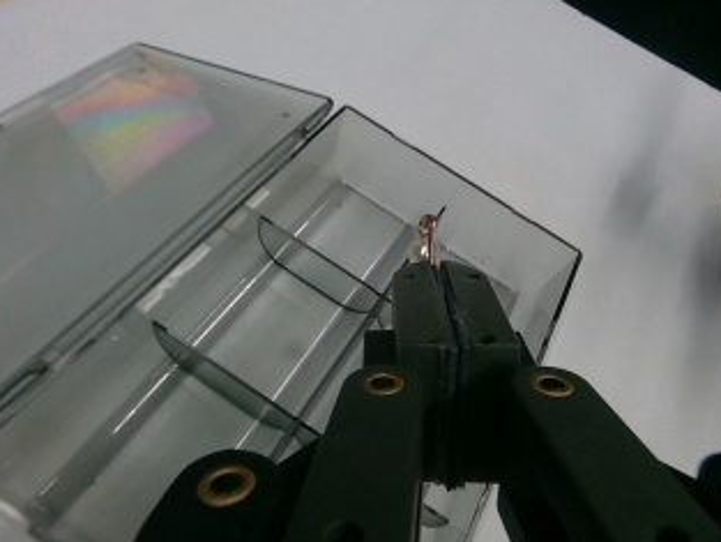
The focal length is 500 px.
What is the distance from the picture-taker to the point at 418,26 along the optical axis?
0.346 metres

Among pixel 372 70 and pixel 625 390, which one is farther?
pixel 372 70

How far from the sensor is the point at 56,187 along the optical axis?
219mm

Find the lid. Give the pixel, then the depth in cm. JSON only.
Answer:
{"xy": [77, 204], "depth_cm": 21.7}

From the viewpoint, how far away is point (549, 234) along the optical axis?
20.5cm

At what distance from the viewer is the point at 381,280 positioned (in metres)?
0.228

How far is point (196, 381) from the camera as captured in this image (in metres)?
0.188

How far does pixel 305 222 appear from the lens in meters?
0.236

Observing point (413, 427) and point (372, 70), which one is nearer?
point (413, 427)

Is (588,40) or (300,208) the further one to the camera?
(588,40)

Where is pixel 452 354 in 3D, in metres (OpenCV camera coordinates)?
(0.015, 0.013, 0.080)

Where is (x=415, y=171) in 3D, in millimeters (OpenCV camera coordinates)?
(25, -44, 221)

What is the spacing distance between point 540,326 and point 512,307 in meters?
0.042

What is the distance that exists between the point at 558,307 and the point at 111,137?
0.698 feet

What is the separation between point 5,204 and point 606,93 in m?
0.378

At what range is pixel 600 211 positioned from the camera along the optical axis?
0.293 m

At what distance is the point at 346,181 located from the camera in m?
0.251

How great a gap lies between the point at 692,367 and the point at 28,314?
0.301m
